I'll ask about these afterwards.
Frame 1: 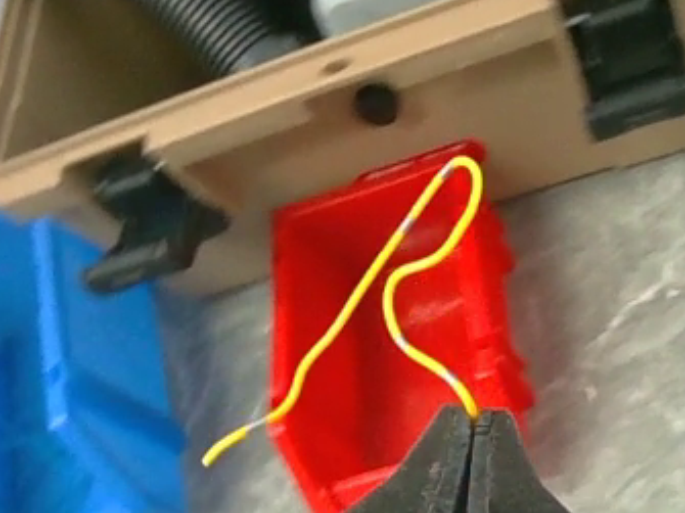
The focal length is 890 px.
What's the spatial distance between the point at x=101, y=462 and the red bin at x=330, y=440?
4.7 in

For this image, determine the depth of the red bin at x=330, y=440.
19.1 in

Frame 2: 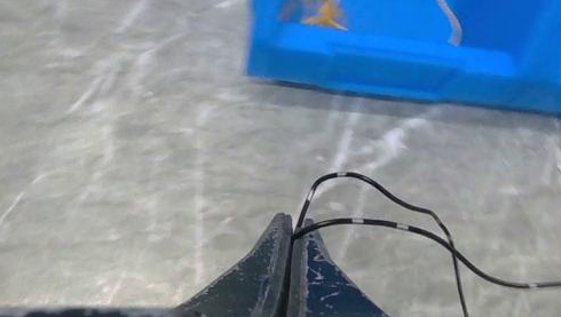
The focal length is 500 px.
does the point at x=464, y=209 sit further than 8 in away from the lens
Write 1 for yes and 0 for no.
1

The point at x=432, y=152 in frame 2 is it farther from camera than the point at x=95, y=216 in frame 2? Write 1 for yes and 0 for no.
1

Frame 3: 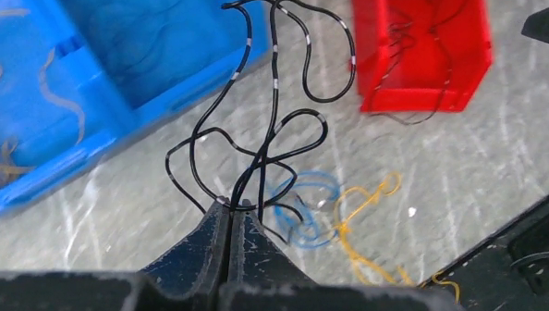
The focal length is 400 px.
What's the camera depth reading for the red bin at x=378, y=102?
16.4 in

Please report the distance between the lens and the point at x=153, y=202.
15.4 in

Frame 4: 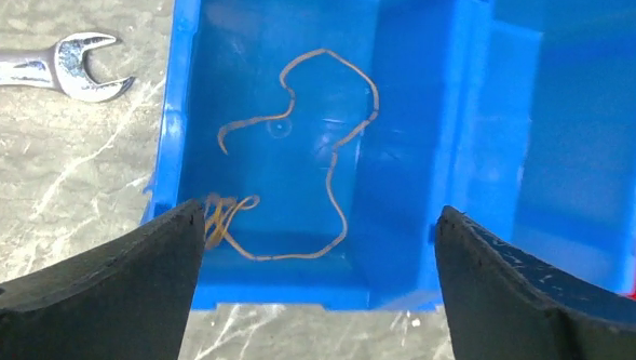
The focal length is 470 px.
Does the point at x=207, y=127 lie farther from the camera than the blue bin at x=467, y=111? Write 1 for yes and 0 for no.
1

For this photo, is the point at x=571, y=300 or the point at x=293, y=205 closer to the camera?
The point at x=571, y=300

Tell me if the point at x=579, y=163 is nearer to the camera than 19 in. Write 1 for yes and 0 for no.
1

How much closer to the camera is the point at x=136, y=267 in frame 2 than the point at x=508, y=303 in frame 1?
10.7 in

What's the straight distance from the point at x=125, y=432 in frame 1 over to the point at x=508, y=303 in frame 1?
9.0 in

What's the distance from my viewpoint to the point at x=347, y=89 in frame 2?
10.7 in

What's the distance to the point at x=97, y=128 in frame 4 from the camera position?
11.9 in

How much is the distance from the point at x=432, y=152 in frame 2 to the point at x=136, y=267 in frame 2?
7.0 in

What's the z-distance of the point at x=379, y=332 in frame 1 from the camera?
21.5 in

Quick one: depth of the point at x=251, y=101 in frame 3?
16.7 in

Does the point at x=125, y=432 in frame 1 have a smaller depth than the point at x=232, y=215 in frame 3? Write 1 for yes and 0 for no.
0

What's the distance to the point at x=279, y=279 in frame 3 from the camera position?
3.0 in

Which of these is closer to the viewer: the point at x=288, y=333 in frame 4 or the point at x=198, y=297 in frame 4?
The point at x=198, y=297 in frame 4

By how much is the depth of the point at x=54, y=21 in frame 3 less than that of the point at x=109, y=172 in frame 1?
8.0 in

